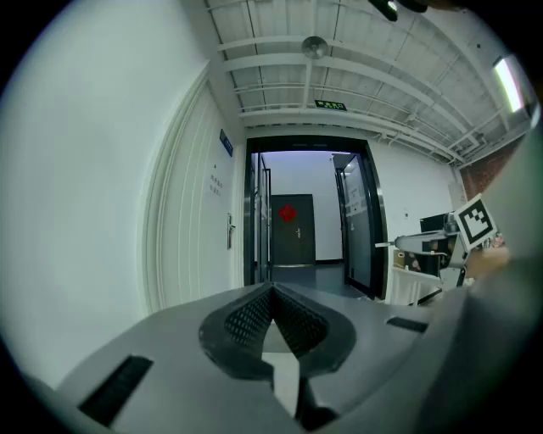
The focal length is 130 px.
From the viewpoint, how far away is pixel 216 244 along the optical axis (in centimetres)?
94.5

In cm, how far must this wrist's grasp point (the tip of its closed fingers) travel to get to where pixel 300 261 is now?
412.7

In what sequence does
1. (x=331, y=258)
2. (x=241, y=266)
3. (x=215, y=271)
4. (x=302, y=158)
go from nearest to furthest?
(x=215, y=271), (x=241, y=266), (x=331, y=258), (x=302, y=158)

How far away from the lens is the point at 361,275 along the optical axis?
5.550 ft

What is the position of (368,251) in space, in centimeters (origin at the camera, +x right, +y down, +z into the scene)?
(143.7, 49.1, 156.4)

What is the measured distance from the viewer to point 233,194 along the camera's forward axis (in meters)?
1.312

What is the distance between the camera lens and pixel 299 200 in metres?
4.275

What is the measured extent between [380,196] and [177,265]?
2253 mm

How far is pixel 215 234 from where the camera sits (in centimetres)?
93.5

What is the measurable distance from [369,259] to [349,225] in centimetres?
74.3

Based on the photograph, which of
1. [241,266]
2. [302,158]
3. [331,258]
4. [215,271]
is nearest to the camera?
[215,271]

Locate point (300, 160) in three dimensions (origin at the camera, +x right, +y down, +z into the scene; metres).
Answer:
(1.166, -2.169, 4.540)

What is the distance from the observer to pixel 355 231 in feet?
6.385

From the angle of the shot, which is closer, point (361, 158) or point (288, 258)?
point (361, 158)

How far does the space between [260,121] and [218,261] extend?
182.7cm

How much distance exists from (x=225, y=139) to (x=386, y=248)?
7.561ft

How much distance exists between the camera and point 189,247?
0.624 m

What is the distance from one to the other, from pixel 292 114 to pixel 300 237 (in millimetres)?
3391

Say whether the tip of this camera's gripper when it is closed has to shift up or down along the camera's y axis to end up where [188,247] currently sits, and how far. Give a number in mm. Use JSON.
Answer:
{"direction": "down", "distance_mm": 110}

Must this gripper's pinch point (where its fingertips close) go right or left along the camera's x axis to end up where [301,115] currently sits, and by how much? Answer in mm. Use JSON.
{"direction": "right", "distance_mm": 414}

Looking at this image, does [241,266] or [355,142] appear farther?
[355,142]

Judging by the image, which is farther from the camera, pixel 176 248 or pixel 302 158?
pixel 302 158

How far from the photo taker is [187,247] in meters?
0.606

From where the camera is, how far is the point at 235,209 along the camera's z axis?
1296 millimetres

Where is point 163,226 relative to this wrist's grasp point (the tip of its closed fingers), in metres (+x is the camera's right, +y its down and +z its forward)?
(-0.453, -0.016, 0.334)

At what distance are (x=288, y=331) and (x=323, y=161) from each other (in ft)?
17.403

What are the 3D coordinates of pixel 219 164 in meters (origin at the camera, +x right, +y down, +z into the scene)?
(-0.431, -0.452, 1.004)
